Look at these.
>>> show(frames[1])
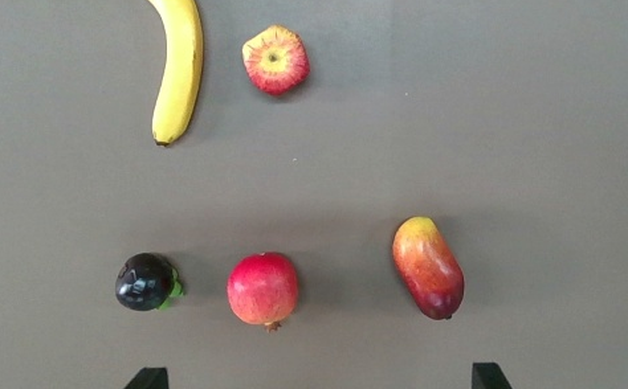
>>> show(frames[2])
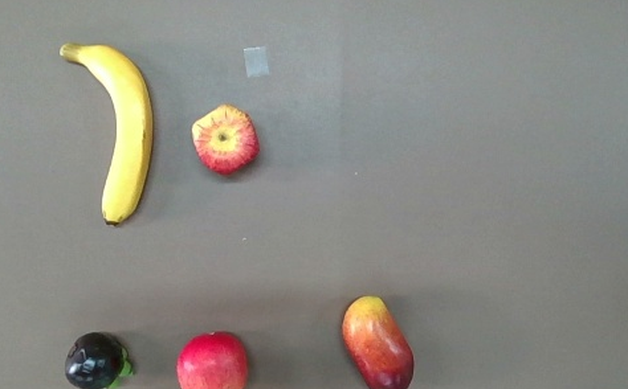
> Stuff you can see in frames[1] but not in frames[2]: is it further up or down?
down
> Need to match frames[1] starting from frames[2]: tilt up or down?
down
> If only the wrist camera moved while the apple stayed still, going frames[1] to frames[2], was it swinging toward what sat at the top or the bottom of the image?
the top
